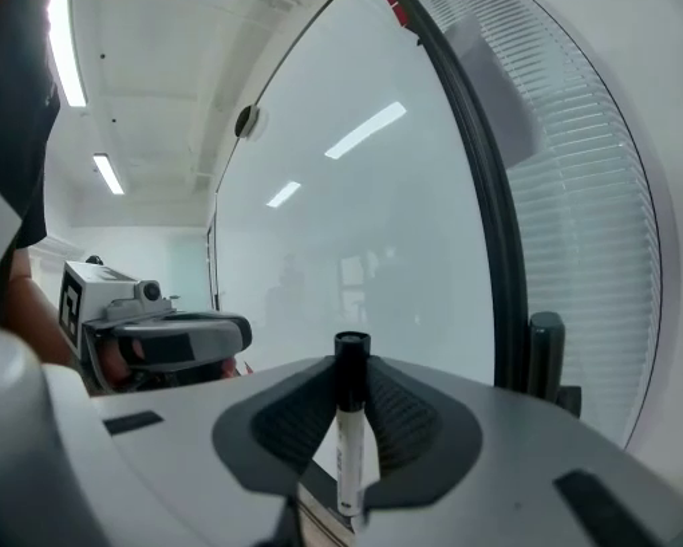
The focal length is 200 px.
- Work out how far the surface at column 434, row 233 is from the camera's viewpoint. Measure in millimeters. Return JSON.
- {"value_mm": 142}
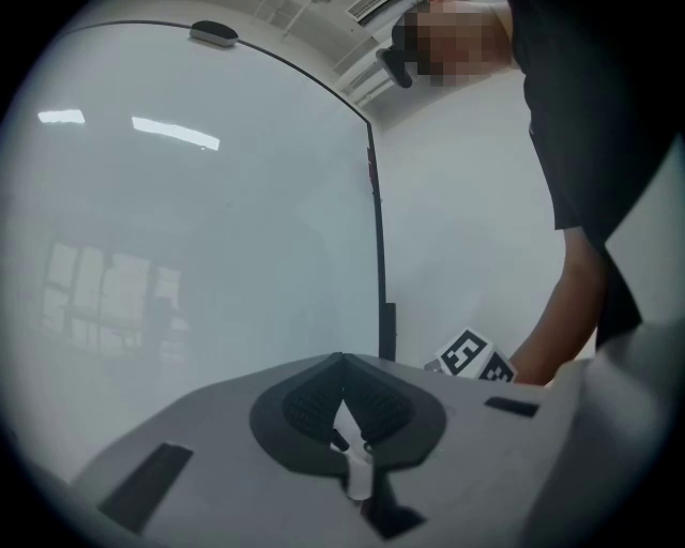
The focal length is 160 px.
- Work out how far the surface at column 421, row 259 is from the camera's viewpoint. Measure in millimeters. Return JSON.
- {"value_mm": 790}
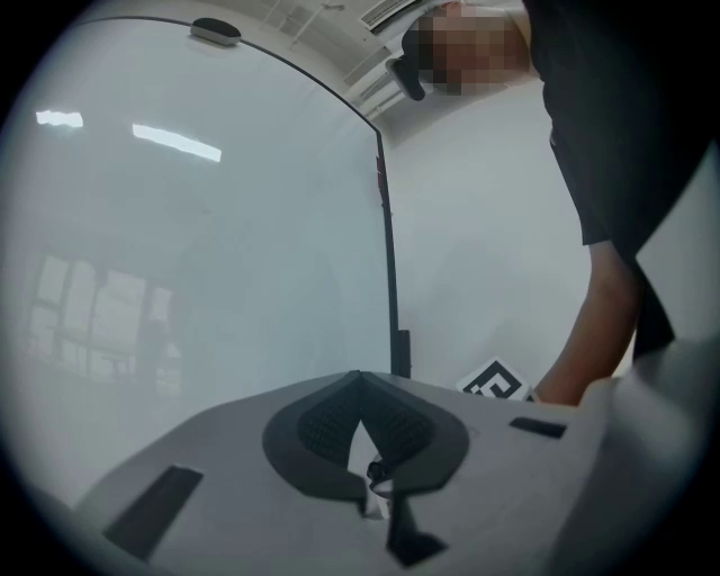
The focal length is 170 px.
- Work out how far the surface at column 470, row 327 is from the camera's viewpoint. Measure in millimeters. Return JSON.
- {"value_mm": 637}
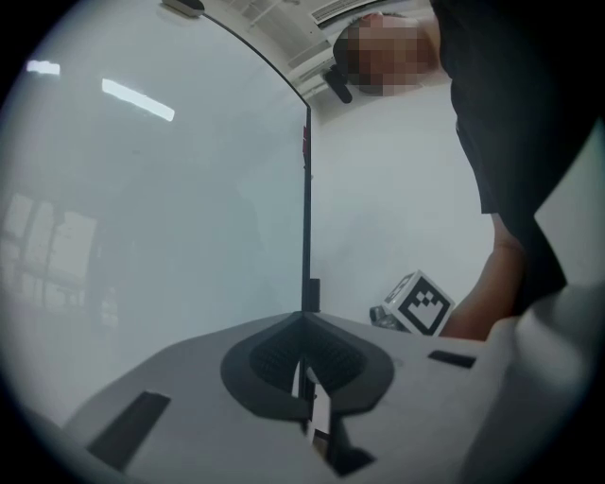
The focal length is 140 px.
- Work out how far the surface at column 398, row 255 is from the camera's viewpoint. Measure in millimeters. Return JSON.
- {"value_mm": 634}
